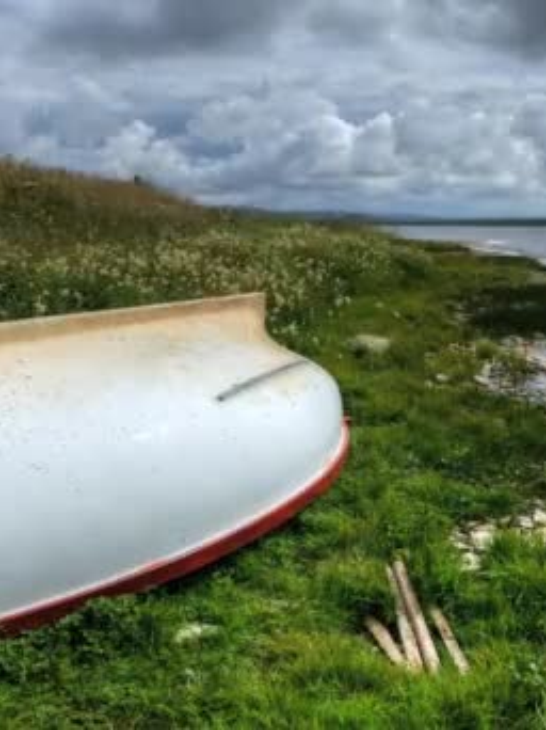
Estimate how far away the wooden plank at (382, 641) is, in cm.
449.2
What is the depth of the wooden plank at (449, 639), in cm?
448.0
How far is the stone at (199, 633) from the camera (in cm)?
437.9
